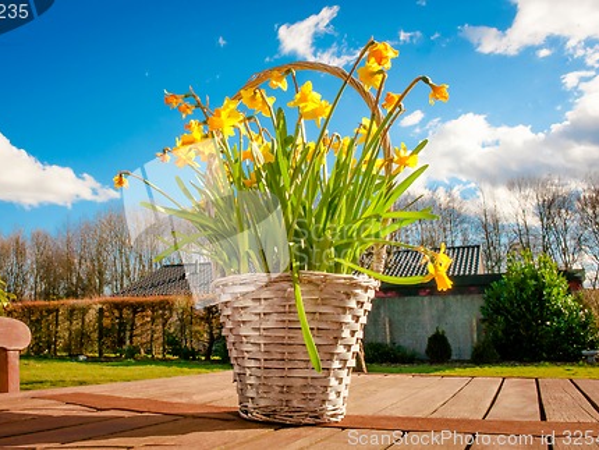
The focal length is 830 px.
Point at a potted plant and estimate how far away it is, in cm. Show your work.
Pixel: (293, 226)
Edges: (284, 421), (301, 64)
Size in pixels = sqrt((301 - 284)^2 + (421 - 64)^2) = 357 px
Actual size ≈ 44.7 cm
Depth = focal length * actual size / size in pixels = 830 * 44.7 / 357 = 103.9 cm
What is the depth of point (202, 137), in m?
1.057
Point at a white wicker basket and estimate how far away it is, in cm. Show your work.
Pixel: (284, 346)
Edges: (283, 422), (302, 272)
Size in pixels = sqrt((302 - 283)^2 + (422 - 272)^2) = 151 px
Actual size ≈ 18.7 cm
Depth = focal length * actual size / size in pixels = 830 * 18.7 / 151 = 102.8 cm
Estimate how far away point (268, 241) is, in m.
1.036
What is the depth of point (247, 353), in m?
1.025
